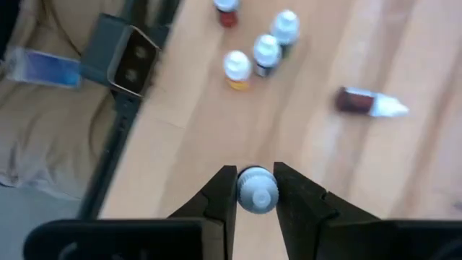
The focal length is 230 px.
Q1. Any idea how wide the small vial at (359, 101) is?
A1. 1.7 cm

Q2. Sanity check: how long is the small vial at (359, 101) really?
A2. 5.3 cm

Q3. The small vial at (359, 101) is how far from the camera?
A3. 16.8 cm

